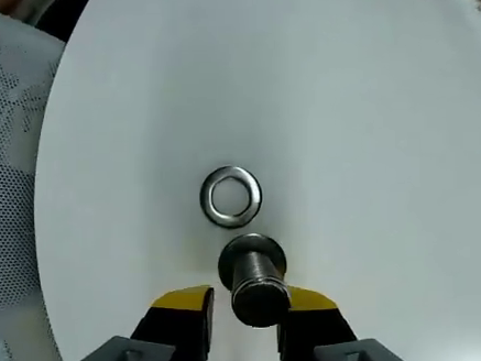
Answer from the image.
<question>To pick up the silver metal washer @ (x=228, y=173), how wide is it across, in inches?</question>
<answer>1.5 inches</answer>
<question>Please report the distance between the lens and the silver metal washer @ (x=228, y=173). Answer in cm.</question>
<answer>14.5 centimetres</answer>
